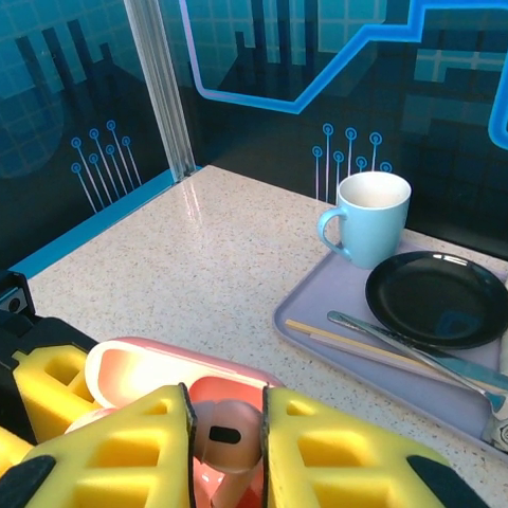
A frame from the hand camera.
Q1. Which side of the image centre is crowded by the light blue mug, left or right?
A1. right

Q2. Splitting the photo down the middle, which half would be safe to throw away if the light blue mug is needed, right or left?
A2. left

